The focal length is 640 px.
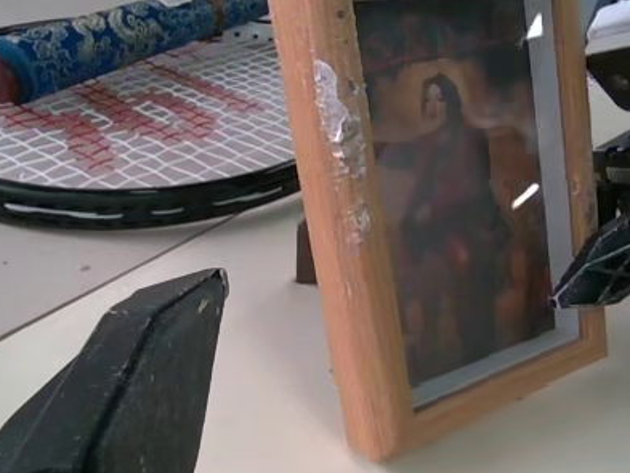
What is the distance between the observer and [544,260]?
249mm

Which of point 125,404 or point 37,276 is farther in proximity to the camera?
point 37,276

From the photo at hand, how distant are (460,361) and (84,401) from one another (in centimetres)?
18.5

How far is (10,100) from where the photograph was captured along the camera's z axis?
39.4 cm

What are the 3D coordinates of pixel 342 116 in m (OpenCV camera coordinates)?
(0.009, -0.037, 0.197)

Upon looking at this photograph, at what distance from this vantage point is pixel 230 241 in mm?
322

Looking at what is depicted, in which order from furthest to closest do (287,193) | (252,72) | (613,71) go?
(252,72), (287,193), (613,71)

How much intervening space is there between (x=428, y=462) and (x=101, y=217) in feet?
0.617

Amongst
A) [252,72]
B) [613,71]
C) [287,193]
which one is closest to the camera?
[613,71]

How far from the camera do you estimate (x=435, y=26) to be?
218mm

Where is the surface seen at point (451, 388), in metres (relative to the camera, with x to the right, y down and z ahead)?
(0.050, 0.056, 0.226)

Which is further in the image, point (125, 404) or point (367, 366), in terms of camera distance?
point (367, 366)

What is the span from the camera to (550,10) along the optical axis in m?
0.237

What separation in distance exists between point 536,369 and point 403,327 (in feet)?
0.205

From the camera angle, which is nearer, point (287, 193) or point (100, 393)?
point (100, 393)

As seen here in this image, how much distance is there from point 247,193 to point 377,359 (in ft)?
0.495

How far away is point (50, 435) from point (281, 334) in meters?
0.206

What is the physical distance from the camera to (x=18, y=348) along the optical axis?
24.8 centimetres

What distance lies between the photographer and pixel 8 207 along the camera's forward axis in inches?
12.02

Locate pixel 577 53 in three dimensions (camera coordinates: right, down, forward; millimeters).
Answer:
(103, -72, 240)

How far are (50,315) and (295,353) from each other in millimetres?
99

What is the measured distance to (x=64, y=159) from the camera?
0.351m

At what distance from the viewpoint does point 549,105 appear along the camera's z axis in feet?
0.793
